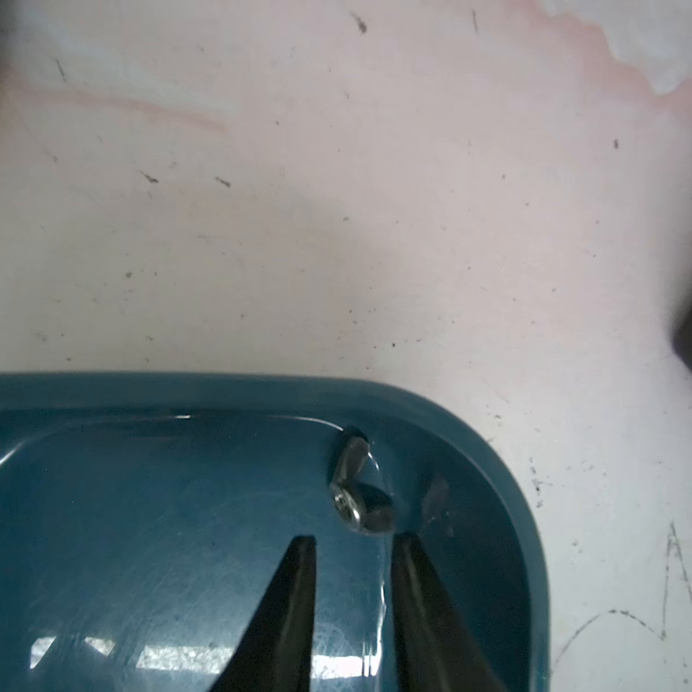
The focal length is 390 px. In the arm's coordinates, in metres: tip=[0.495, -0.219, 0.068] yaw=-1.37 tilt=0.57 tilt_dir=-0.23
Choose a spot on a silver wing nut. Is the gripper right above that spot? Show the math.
Silver wing nut: at (348, 496)
Where the gripper would land: (324, 497)
Error right in the picture ~ 0.008 m
Error up in the picture ~ 0.003 m
Picture right, in the arm's axes = (cos(yaw), sin(yaw)) = (cos(-1.37), sin(-1.37)) = (0.199, -0.980)
Picture up, in the arm's axes = (-sin(yaw), cos(yaw)) = (0.980, 0.199)
Move = error right * picture right + error up * picture up = 0.008 * (0.199, -0.980) + 0.003 * (0.980, 0.199) = (0.005, -0.007) m
Target = tip + move = (0.495, -0.219) + (0.005, -0.007) = (0.500, -0.226) m
Length of the move = sqrt(0.005**2 + (-0.007)**2) = 0.009 m
Lined up (within 0.02 m)? 0.009 < 0.02, so yes
